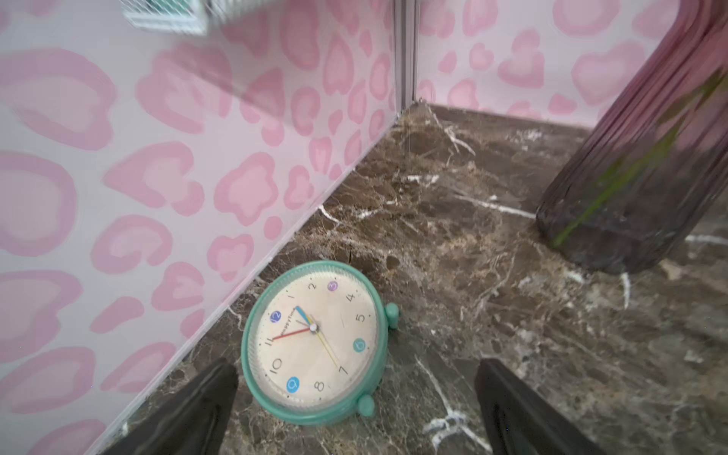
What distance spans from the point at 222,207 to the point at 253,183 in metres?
0.048

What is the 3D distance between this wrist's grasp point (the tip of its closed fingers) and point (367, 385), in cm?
10.7

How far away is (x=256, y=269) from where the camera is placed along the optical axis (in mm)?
373

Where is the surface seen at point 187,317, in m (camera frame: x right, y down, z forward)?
(-0.207, 0.105, 0.315)

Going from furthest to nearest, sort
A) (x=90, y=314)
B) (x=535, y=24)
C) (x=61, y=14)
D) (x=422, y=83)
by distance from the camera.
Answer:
(x=422, y=83)
(x=535, y=24)
(x=90, y=314)
(x=61, y=14)

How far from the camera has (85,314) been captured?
9.25 inches

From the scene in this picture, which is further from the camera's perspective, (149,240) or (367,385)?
(149,240)

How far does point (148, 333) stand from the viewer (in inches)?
11.15

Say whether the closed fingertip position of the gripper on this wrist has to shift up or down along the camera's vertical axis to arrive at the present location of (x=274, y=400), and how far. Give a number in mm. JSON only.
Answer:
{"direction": "down", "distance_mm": 70}

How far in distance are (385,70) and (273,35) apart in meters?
0.231

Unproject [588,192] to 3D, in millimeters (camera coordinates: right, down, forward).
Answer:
(193, -27, 210)

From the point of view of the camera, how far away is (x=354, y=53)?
398 mm

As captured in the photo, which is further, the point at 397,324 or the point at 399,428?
the point at 397,324

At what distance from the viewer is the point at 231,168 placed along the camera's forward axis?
0.305 metres

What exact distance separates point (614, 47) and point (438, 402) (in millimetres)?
470

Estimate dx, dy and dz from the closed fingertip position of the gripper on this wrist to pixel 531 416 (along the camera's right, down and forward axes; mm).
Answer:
(50, 0, -22)

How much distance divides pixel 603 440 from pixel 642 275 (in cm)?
14.9

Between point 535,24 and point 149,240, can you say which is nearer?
point 149,240

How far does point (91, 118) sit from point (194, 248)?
0.143 metres

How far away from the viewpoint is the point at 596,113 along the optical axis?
1.280ft

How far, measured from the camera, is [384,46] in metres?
0.440

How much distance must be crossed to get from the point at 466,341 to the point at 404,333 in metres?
0.055

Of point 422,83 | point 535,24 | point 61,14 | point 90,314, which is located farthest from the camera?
point 422,83

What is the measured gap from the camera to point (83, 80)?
190mm

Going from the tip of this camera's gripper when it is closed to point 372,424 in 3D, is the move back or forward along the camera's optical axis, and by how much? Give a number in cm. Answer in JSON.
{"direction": "forward", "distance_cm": 10.6}

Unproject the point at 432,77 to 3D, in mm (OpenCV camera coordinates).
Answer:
(151, -273, 497)

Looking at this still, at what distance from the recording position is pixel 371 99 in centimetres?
45.8
